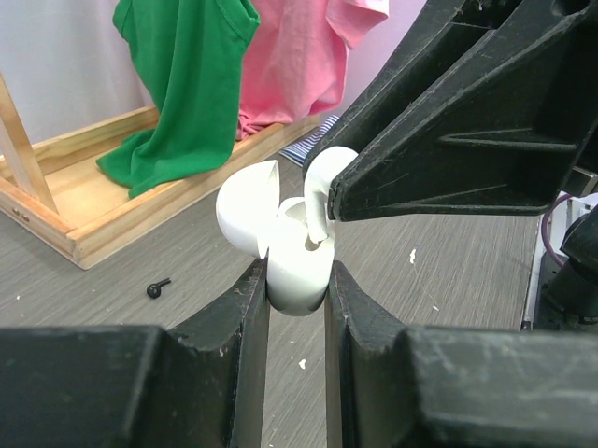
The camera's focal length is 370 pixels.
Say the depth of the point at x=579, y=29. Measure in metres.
It's about 0.095m away.
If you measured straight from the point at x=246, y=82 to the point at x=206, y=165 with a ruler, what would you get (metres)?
Roughly 0.295m in a straight line.
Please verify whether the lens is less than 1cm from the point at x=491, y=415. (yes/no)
no
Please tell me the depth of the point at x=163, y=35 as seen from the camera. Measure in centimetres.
It's 47.4cm away.
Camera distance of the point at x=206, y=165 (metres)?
Somewhere near 0.528m.
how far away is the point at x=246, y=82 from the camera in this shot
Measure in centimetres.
I'd estimate 74.0cm.
